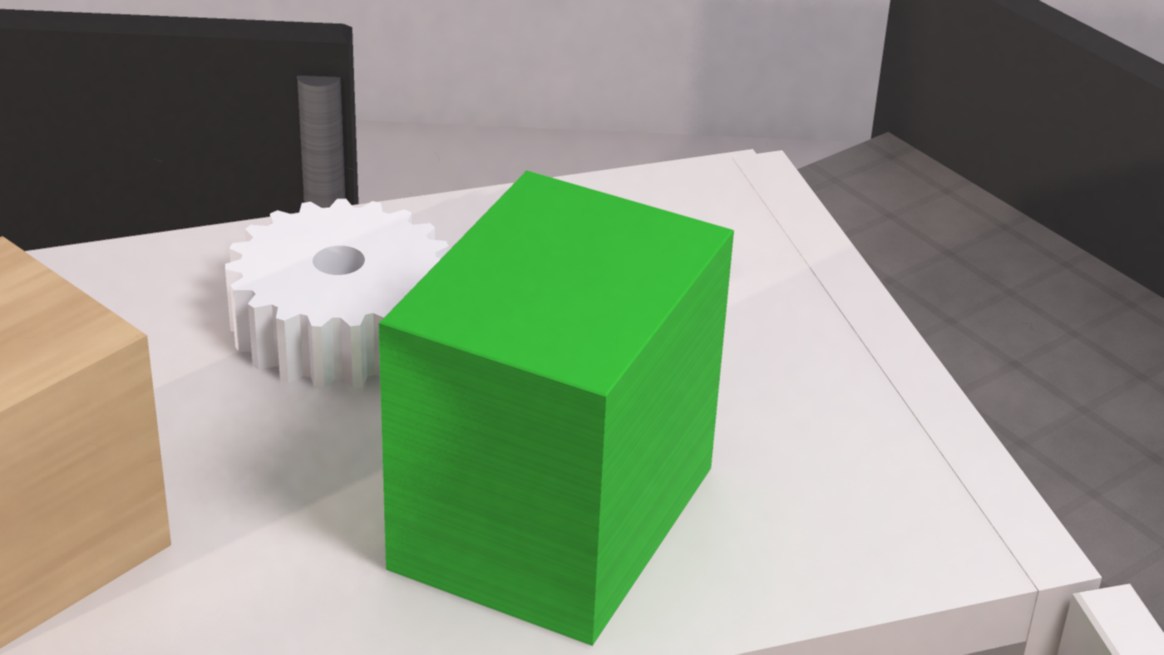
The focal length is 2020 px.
Operator: Less than 90 cm from the camera: is that where the gear at (324, 288) is? Yes or no?
Robot: Yes.
Operator: Less than 20 cm from the camera: is that where the point at (623, 224) is? Yes or no?
Robot: No.
Operator: Less than 30 cm from the camera: is that where the block at (552, 401) is? Yes or no?
Robot: No.
Operator: Less than 20 cm from the camera: is that where the point at (411, 339) is? Yes or no?
Robot: No.
Operator: Less than 100 cm from the camera: is that where the point at (646, 637) is? Yes or no?
Robot: Yes.
